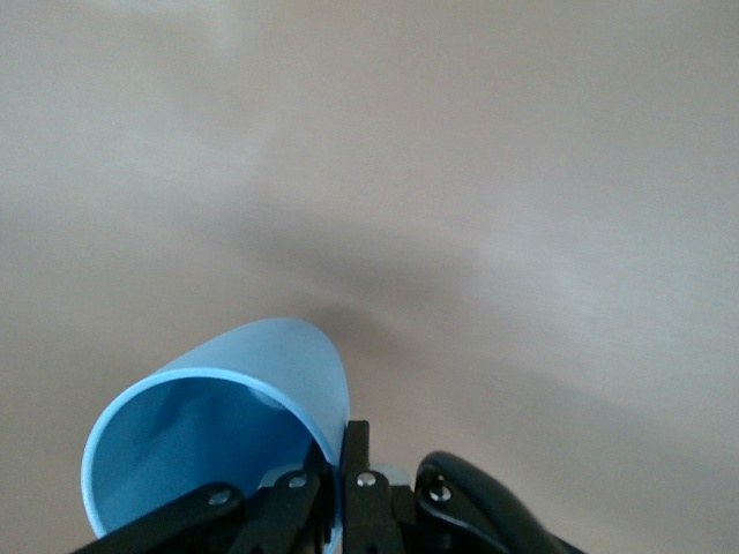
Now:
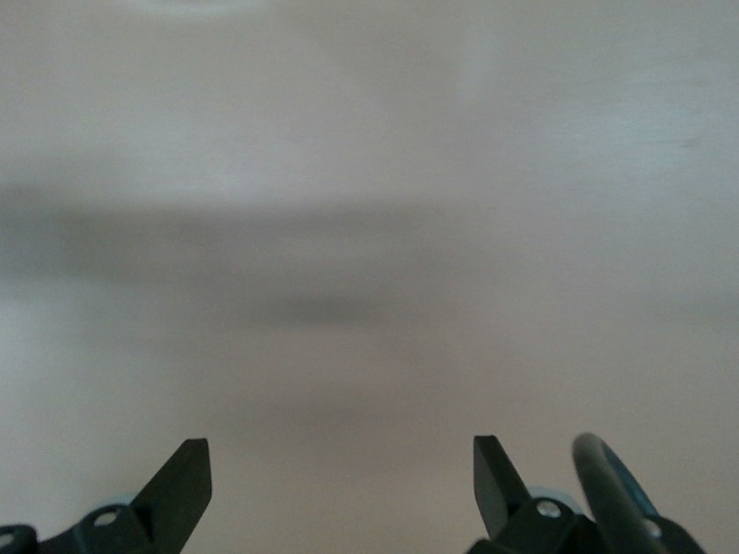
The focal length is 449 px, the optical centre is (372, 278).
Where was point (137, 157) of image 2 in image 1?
out of view
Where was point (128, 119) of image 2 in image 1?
out of view
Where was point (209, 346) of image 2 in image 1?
out of view
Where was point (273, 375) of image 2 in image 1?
out of view
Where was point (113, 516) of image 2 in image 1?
on the gripper
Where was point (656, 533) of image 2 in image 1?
on the gripper
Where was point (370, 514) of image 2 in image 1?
out of view
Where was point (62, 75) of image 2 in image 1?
out of view
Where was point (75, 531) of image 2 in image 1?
on the gripper
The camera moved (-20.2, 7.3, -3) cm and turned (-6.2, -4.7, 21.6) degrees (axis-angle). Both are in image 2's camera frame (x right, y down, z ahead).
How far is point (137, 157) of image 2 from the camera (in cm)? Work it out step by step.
Same point in image 1: out of view, so can't triangulate
Depth by eye ~ 52.3 cm
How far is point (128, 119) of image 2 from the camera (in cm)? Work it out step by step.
Same point in image 1: out of view, so can't triangulate
Depth by eye ~ 51.7 cm
